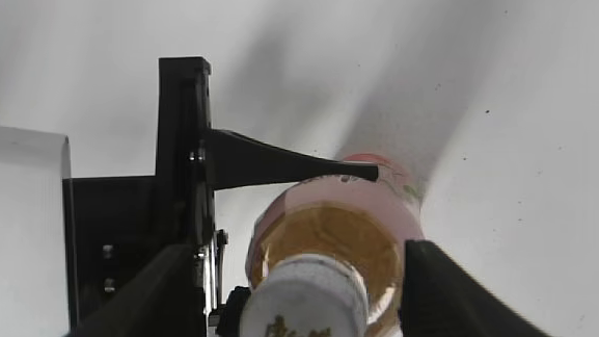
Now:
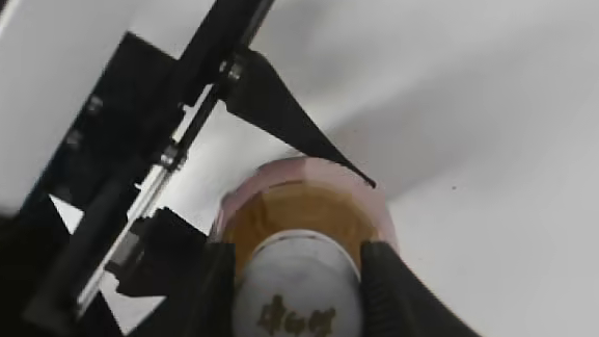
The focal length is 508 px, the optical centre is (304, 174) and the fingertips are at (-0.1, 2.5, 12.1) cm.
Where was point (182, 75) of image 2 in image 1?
[164, 183]
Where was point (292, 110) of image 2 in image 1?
[269, 152]
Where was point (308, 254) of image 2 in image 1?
[304, 278]
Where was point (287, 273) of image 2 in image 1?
[286, 297]
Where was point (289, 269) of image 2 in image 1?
[287, 293]
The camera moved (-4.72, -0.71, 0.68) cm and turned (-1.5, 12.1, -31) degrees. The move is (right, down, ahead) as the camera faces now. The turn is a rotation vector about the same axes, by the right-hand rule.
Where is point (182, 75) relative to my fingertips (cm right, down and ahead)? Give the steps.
In image 1: (164, 183)
Lens distortion: small
With the camera's turn undone = (164, 183) rotated by (1.5, -12.1, 31) degrees = (66, 61)
Shift in x = 66 - 182 = -116 px
Pixels from centre = 66 - 304 = -238 px
Depth = (focal length · move right - pixels from centre · move ahead) / shift = (508 · (-4.72) - (-238) · 0.68) / (-116) = (-2397.76 - (-161.84)) / (-116) = -2235.92 / (-116) = 19.3 cm
Right of the camera = (x - centre x) · depth / focal length = (182 - 304) · 19.3 / 508 = -4.6 cm
Down from the camera = (y - centre y) · depth / focal length = (75 - 174) · 19.3 / 508 = -3.8 cm
Offset = (right, down, depth) - fingertips = (-4.6, -3.8, 19.3) - (-0.1, 2.5, 12.1) = (-4.5, -6.3, 7.2) cm
Between the fingers? no
